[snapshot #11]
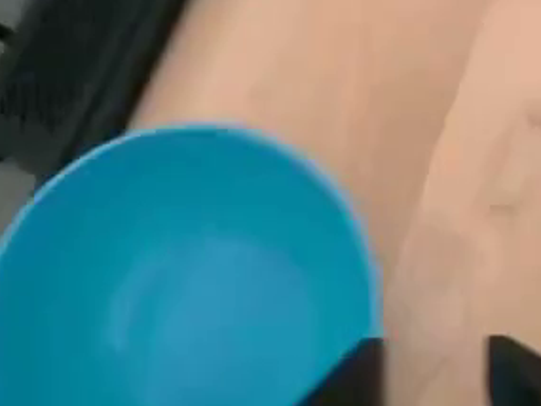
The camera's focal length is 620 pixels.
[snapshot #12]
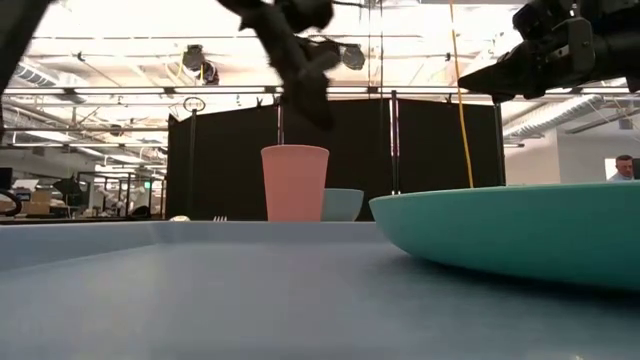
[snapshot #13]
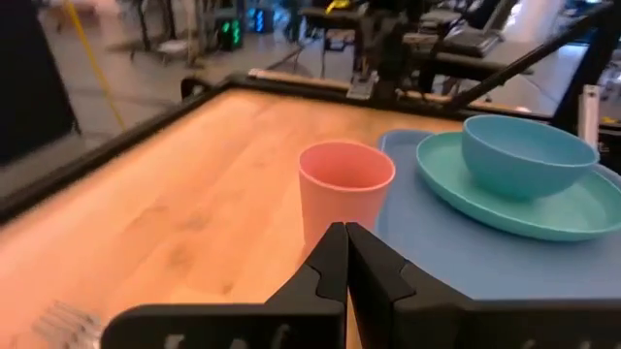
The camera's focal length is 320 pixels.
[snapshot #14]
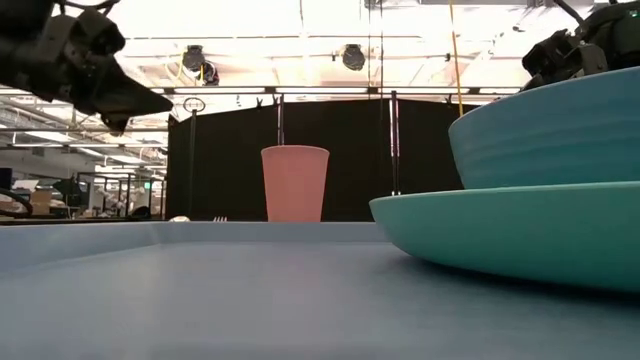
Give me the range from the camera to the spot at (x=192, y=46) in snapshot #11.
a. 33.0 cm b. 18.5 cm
a

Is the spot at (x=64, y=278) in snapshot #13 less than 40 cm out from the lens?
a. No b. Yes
b

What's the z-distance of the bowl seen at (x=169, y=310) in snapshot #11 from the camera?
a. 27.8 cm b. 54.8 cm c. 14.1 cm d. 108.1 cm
a

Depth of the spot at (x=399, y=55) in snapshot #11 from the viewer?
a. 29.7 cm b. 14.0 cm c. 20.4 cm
a

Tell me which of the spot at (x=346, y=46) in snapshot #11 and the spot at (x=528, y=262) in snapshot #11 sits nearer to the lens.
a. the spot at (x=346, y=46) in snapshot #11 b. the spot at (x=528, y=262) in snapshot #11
b

